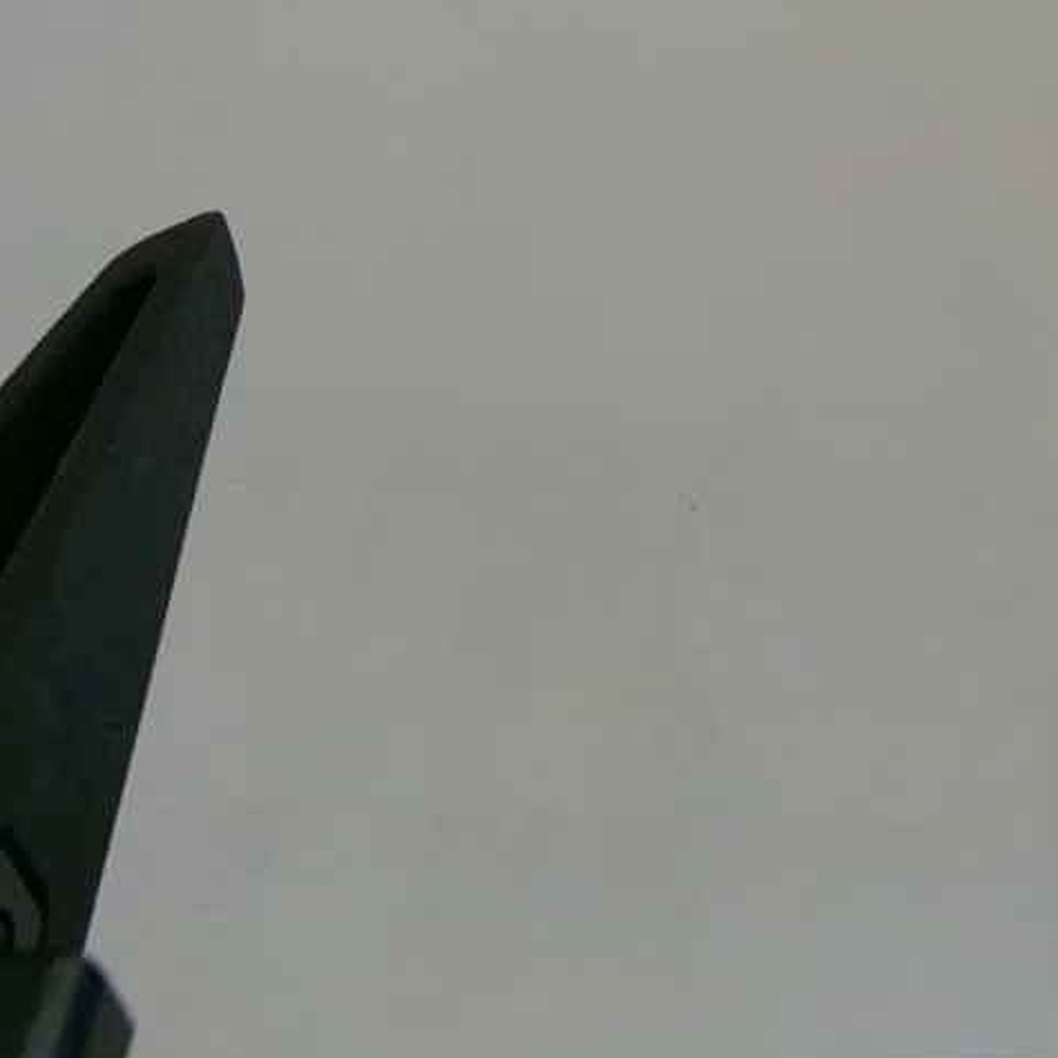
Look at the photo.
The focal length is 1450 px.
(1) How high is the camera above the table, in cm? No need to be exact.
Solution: 29
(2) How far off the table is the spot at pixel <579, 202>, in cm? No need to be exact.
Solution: 0
